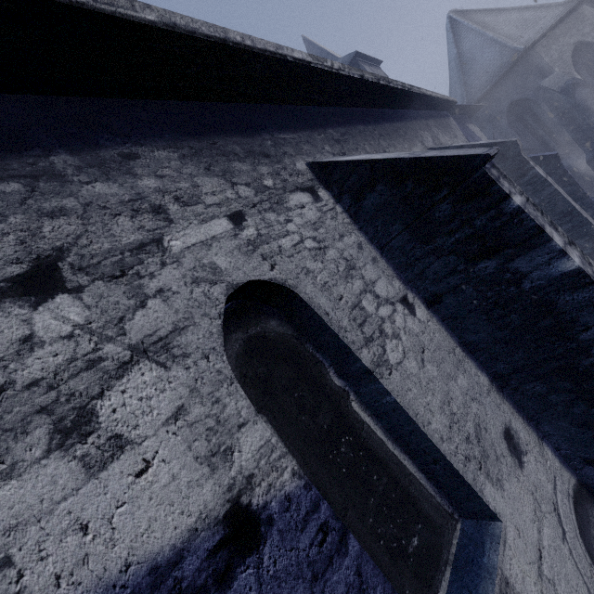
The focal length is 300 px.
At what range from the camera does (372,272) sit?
2.98 meters

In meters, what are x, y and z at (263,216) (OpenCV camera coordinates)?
(-0.29, -0.68, 2.53)

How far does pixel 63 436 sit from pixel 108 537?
1.42 feet

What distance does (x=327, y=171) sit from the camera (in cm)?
321

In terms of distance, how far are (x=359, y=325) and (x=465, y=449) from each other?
4.35 ft

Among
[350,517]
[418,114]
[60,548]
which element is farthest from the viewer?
[418,114]

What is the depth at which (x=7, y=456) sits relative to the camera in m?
1.12

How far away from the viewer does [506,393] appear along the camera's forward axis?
3176mm

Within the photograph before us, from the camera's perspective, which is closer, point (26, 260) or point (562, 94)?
point (26, 260)

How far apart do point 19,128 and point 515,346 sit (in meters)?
4.24

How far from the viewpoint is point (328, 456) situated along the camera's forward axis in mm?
2141

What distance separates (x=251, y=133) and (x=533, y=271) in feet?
9.66

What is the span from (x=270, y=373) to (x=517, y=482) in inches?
93.4

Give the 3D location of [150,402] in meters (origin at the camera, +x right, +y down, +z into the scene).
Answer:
(-0.71, 0.51, 1.44)

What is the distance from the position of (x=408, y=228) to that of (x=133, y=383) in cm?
270

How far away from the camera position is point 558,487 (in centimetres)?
284

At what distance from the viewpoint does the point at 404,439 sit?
8.05 feet

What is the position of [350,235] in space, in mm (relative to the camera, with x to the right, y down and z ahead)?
(557, -644, 3098)

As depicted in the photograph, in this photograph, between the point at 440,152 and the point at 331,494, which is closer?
the point at 331,494

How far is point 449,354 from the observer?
299 cm

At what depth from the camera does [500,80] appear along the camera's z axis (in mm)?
13406

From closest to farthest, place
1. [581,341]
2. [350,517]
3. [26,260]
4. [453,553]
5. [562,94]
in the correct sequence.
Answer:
[26,260], [350,517], [453,553], [581,341], [562,94]

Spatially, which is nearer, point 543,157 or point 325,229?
point 325,229
